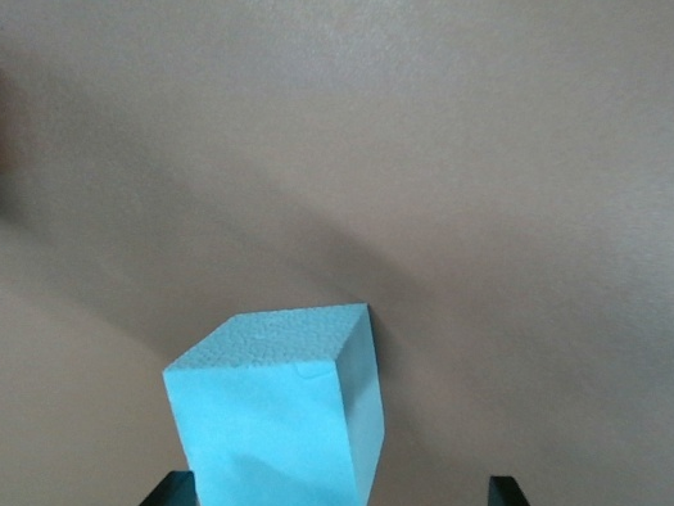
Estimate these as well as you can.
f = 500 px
To point the jaws dead-on at the light blue block seen at <276, 396>, how much should they move horizontally and vertically in the end effector's frame? (Unit: cm)
Answer:
Left by 2.0 centimeters, up by 3.6 centimeters
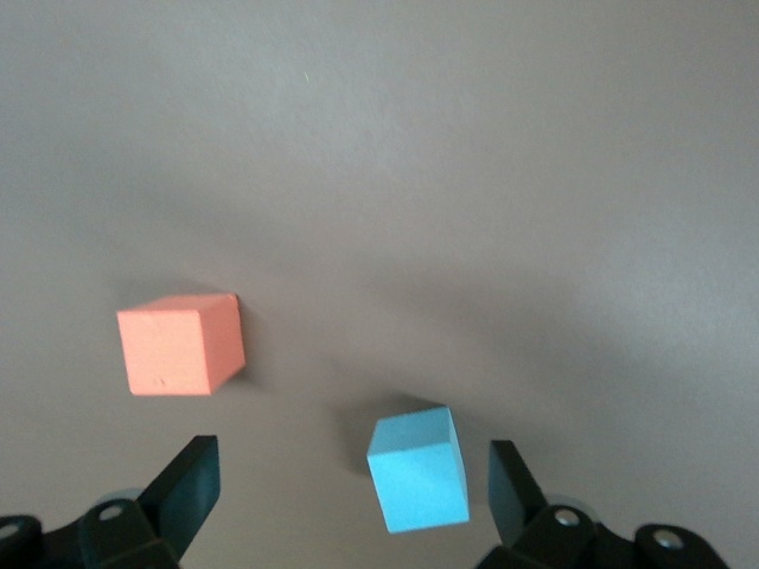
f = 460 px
To point the jaws dead-on at the block seen at <180, 340>, how much should they move horizontally and vertically in the end effector's frame? (Unit: cm)
Answer:
Left by 12.7 centimeters, up by 1.5 centimeters
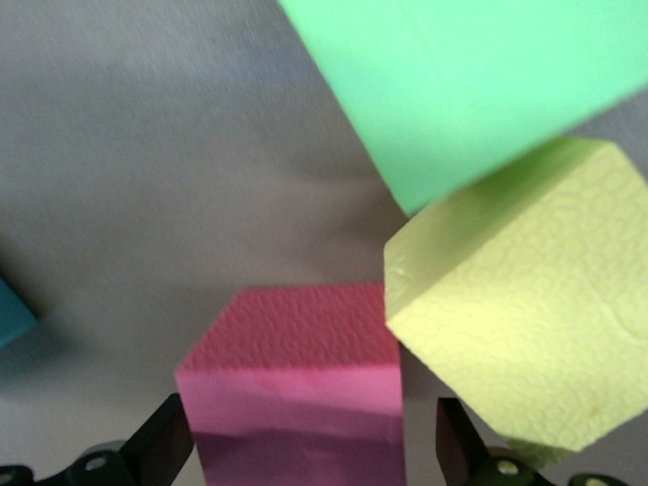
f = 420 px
To point the jaws dead-on at the green block seen at <448, 88>, how much should they move horizontally and vertically in the end effector's frame? (Unit: cm)
Answer:
Right by 3.1 centimeters, up by 10.2 centimeters
